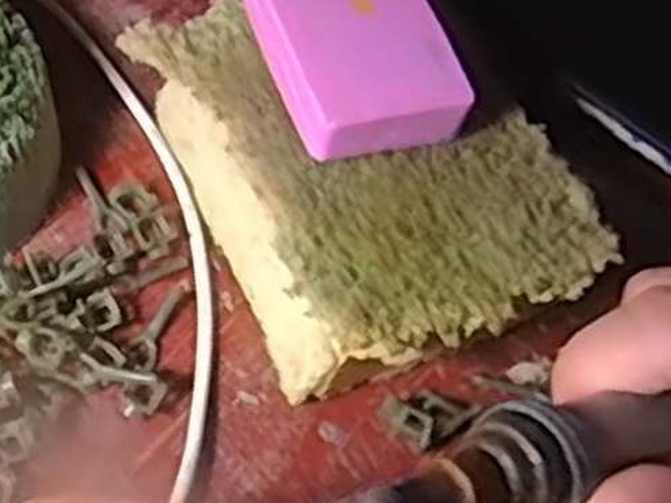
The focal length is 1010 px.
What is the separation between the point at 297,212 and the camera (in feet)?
0.90

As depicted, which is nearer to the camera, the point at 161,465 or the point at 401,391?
the point at 161,465

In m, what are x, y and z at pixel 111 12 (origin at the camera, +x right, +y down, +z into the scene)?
(-0.078, -0.085, 0.348)

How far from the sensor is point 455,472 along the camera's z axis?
197 mm

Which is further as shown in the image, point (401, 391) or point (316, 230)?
point (401, 391)

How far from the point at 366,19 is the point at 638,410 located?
122 mm

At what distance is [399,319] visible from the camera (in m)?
0.27

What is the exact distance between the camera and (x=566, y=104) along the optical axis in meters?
0.36

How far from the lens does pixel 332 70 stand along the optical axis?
0.28 m

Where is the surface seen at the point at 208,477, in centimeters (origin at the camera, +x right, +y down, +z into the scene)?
(-3.5, 6.0, 27.7)

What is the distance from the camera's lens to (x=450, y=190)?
29.1 centimetres

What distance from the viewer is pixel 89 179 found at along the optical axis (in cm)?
30.8

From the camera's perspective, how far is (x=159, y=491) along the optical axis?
0.27 m

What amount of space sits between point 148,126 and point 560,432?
0.17 meters

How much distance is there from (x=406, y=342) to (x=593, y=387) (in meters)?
0.05

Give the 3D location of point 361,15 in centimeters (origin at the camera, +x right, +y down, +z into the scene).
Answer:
(0.7, -6.6, 28.9)

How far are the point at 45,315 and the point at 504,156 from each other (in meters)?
0.14

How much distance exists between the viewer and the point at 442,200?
28.9cm
